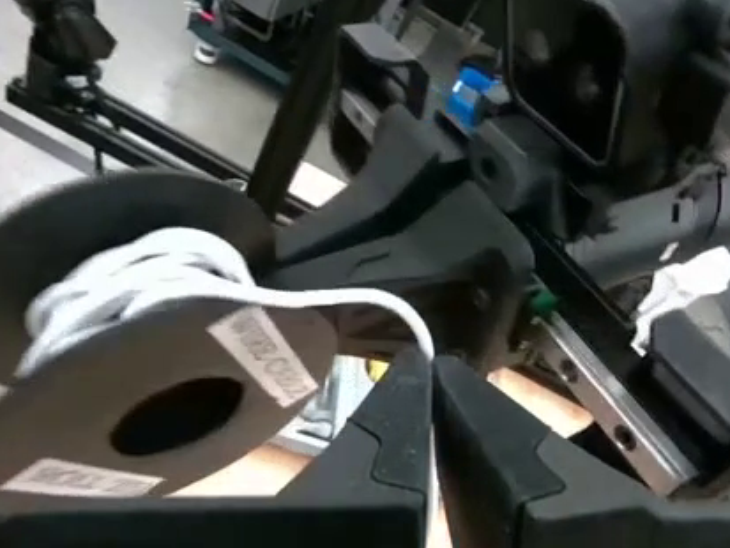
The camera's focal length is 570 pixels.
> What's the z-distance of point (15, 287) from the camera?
About 10.2 centimetres
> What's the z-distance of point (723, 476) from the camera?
About 10.9 centimetres
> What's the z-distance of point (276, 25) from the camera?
About 242.7 centimetres
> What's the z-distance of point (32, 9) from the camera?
About 51.1 centimetres
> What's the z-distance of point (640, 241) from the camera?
About 16.3 centimetres
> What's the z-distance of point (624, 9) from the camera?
About 11.4 centimetres
